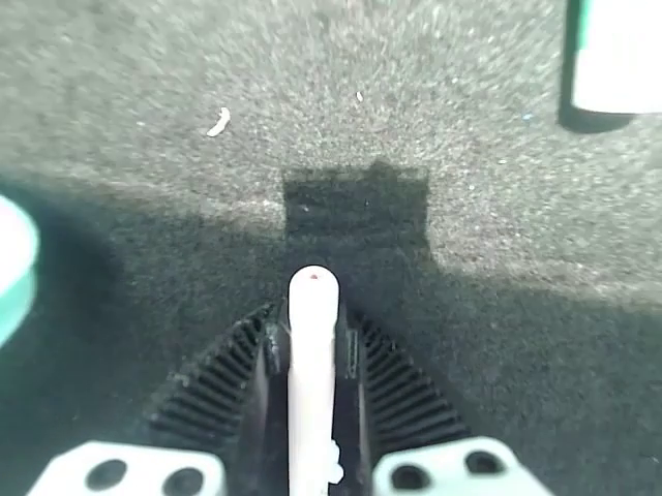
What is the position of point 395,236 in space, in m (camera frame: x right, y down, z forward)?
(0.015, -0.004, 0.133)

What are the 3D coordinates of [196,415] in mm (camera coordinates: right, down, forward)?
(-28, 32, 90)

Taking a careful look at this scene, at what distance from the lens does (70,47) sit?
110mm

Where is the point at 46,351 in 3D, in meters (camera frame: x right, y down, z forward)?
(-0.095, 0.033, 0.151)

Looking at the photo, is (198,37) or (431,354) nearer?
(198,37)

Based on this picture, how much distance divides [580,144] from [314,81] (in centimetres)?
7.0

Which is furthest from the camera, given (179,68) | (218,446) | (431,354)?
(431,354)

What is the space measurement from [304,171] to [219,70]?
3.2 centimetres

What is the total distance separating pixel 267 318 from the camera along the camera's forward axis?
0.12 meters

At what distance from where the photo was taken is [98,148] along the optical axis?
0.399 feet

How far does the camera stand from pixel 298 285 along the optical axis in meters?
0.12

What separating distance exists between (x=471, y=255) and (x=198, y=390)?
0.270ft

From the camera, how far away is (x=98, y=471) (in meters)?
0.07

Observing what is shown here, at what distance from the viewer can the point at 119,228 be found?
5.19 inches

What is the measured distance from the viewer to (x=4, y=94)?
116 mm

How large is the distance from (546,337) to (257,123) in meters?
0.11

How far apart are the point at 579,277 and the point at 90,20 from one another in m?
0.14

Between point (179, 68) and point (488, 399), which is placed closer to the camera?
point (179, 68)

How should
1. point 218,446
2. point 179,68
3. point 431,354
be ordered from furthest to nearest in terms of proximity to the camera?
point 431,354, point 179,68, point 218,446

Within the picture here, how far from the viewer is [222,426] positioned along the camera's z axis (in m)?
0.09

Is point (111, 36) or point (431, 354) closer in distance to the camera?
point (111, 36)

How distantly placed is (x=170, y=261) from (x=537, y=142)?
0.11 m

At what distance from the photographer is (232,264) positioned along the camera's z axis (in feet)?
0.45
